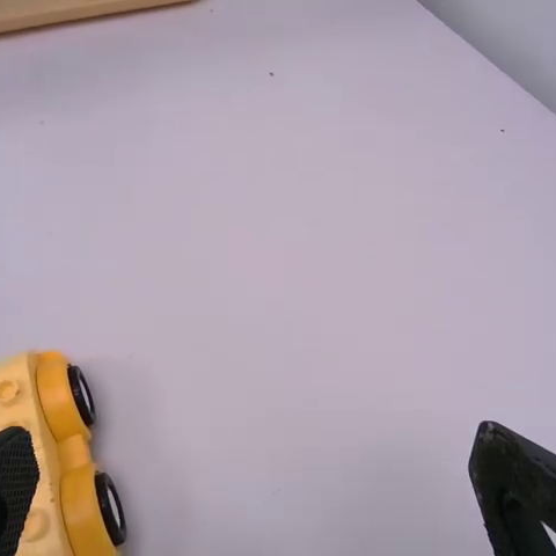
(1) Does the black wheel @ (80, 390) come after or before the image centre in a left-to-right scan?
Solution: before
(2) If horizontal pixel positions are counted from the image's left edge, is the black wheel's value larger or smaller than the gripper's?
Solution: smaller
